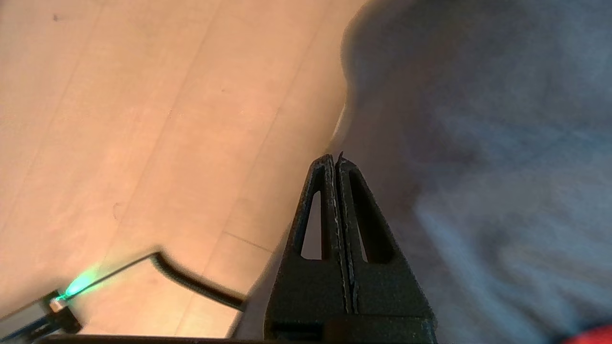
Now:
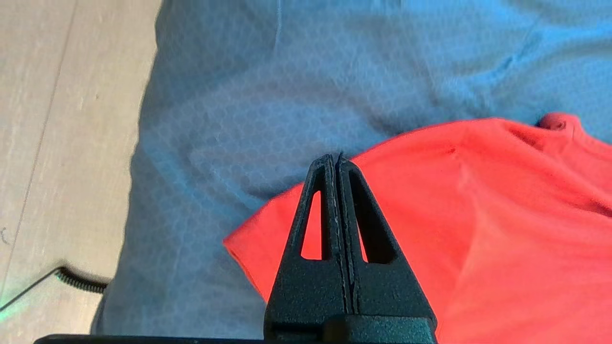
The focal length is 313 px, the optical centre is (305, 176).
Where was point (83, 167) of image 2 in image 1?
[196, 158]
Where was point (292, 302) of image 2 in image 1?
on the gripper
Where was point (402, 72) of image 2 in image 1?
out of view
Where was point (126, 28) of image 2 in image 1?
[264, 26]
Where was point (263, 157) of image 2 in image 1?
out of view
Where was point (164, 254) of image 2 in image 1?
out of view
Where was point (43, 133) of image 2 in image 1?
[169, 118]
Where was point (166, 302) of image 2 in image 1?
out of view
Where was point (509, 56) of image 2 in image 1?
out of view
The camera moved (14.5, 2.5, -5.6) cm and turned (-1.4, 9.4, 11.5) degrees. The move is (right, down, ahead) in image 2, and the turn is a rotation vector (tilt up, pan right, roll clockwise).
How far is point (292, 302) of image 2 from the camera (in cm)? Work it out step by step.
Same point in image 1: it moves with the camera, so can't triangulate
Depth by eye ~ 7.2 cm
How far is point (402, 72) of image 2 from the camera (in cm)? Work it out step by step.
Same point in image 1: out of view, so can't triangulate
Depth by eye ~ 21.3 cm
